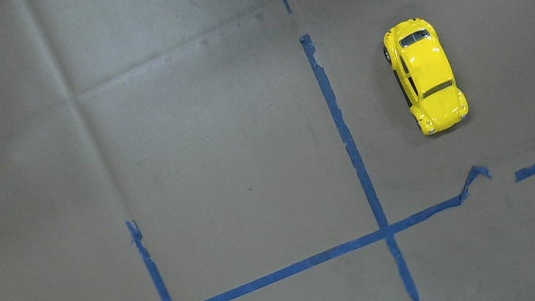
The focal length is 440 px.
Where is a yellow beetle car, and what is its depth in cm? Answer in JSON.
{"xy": [413, 51], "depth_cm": 36.6}
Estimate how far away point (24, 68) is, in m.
0.408
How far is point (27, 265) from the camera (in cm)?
41.9
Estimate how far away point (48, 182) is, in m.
0.414
